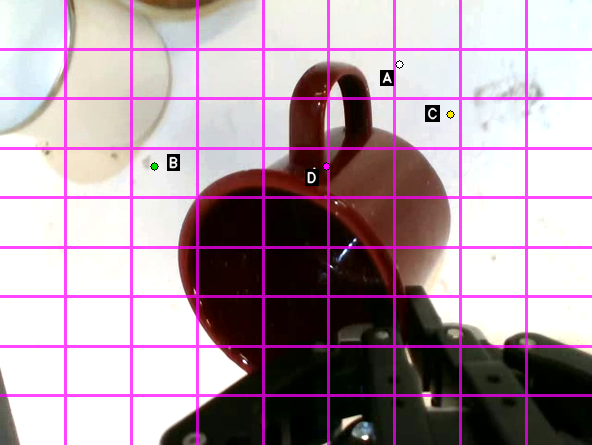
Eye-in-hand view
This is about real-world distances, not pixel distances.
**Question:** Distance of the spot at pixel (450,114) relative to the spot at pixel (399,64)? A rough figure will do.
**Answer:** About 4 cm.

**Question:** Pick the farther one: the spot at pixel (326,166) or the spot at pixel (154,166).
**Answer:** The spot at pixel (154,166).

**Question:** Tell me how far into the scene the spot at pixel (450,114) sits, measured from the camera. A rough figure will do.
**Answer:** About 32 cm.

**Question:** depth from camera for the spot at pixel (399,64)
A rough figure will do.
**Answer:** About 33 cm.

